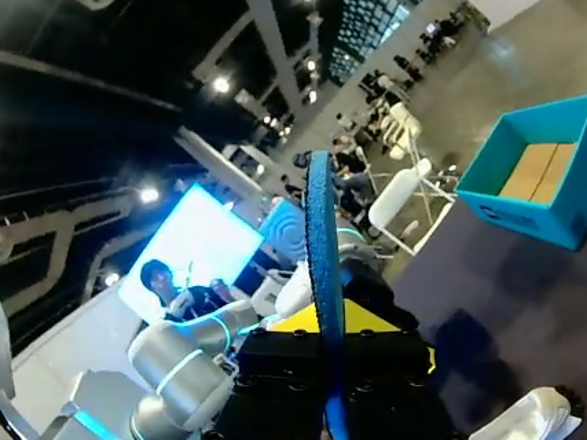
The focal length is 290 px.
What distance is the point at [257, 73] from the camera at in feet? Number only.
21.1
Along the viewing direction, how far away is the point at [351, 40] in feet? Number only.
20.6
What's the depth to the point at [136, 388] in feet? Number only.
1.8
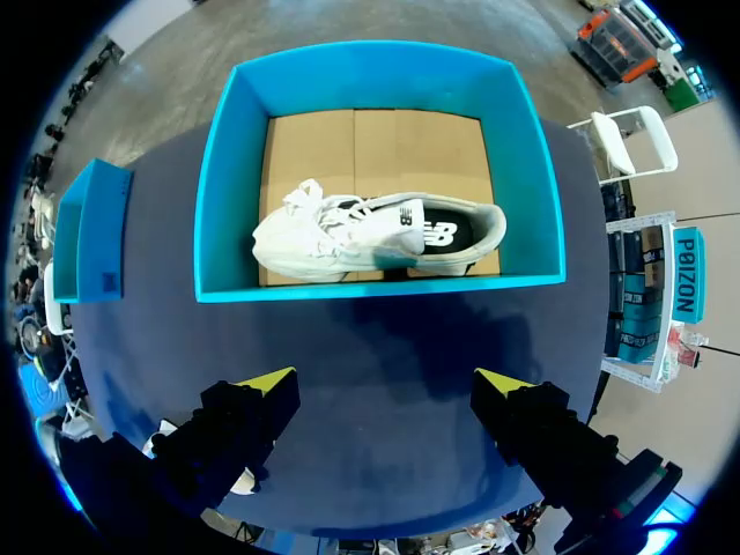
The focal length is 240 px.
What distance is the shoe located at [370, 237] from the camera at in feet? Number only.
0.7
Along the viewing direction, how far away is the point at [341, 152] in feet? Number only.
1.0
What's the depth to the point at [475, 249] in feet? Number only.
0.8
